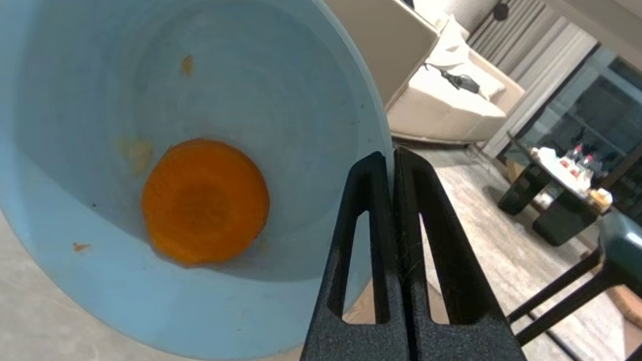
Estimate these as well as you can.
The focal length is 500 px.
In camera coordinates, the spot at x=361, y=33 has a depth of 222 centimeters.
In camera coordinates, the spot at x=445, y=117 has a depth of 285 centimeters.
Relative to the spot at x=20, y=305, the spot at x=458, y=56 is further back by 268 centimeters.
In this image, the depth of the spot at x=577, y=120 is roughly 444 centimeters.
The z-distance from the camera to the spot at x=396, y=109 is 227 centimeters.
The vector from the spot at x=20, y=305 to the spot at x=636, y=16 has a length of 96 centimeters.
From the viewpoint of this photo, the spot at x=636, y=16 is 42 centimeters away.
